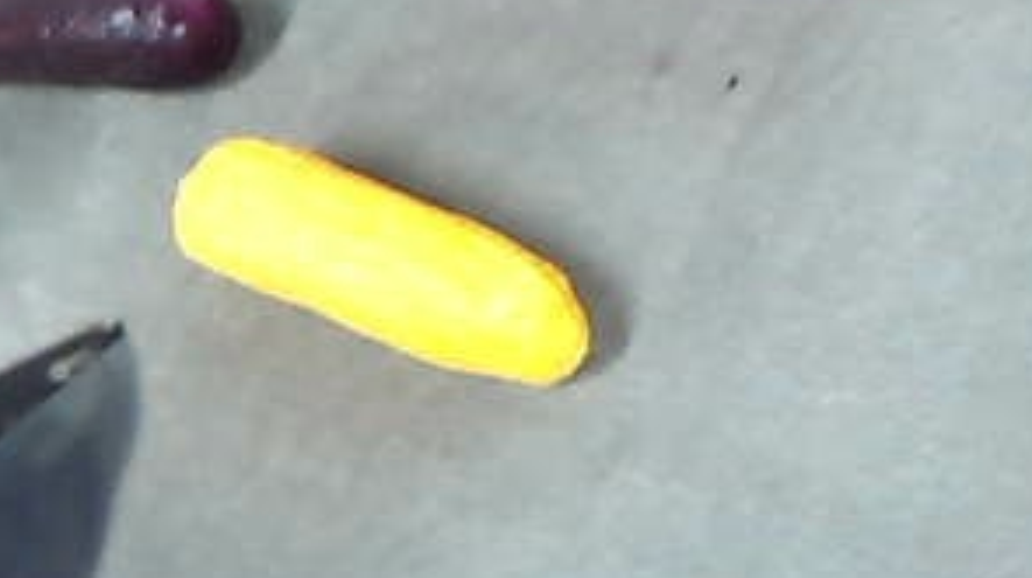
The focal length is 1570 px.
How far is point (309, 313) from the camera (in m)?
0.46
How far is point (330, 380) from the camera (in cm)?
44.6
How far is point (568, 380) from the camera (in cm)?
42.7
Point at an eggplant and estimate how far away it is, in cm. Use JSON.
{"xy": [85, 22], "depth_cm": 49.5}
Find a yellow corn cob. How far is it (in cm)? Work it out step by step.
Position in the image: (295, 225)
Edges: (185, 179), (585, 348)
Size in pixels = sqrt((585 - 185)**2 + (348 - 179)**2) = 434 px
Real size ~ 12.5 cm
Distance = focal length * real size / size in pixels = 1570 * 12.5 / 434 = 45.2 cm
